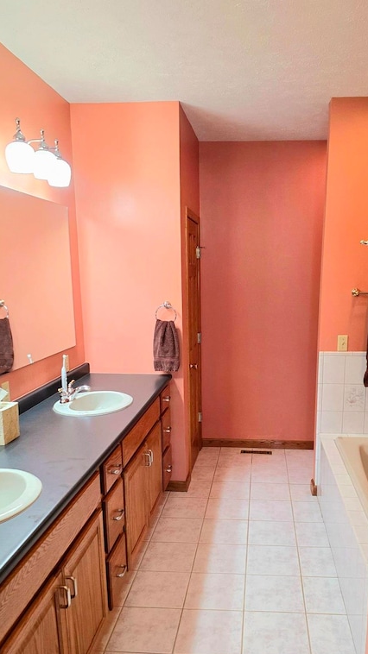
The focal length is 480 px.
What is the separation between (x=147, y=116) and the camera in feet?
10.0

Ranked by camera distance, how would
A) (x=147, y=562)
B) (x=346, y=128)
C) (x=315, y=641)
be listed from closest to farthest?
(x=315, y=641) → (x=147, y=562) → (x=346, y=128)

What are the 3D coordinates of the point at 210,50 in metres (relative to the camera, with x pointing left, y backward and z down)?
(-0.13, -2.32, -1.23)

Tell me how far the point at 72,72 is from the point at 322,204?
80.7 inches

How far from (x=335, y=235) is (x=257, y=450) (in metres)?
1.94

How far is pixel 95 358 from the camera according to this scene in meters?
3.32

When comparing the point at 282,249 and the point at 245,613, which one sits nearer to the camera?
the point at 245,613

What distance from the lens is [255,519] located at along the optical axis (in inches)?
113

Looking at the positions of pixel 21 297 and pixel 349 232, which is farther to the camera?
pixel 349 232

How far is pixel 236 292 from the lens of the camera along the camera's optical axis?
13.0ft

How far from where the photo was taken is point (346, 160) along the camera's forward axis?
2946 mm

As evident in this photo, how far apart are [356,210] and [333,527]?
1888 millimetres

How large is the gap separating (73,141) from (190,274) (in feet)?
3.59

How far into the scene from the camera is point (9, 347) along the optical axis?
235cm

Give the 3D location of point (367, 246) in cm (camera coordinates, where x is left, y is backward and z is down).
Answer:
(-113, -296, -49)

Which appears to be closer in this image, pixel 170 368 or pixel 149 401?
pixel 149 401

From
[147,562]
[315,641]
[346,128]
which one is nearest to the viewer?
[315,641]

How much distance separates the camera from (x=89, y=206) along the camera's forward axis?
3.21 metres

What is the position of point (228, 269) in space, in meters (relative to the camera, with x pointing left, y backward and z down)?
(-0.37, -3.97, -0.45)

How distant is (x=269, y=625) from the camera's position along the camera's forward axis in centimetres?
198

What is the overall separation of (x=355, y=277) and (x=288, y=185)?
1174mm

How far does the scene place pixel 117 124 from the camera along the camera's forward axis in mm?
3107

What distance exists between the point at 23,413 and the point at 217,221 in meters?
2.26
